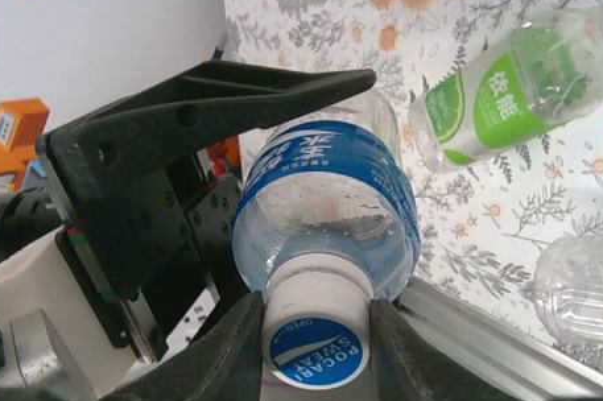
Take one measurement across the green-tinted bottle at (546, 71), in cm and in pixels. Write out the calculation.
True size ≈ 6.0 cm
Edges: (523, 23), (571, 120)
Size in the image = sqrt((571 - 523)^2 + (120 - 23)^2) = 108 px
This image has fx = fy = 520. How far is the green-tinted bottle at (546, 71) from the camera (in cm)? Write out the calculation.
Depth = focal length * true size / size in the image = 520 * 6.0 / 108 = 28.9 cm
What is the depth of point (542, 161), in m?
0.344
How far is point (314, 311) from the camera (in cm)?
12.9
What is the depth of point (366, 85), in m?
0.208
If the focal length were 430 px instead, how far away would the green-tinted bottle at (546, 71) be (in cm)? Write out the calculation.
Depth = focal length * true size / size in the image = 430 * 6.0 / 108 = 23.9 cm
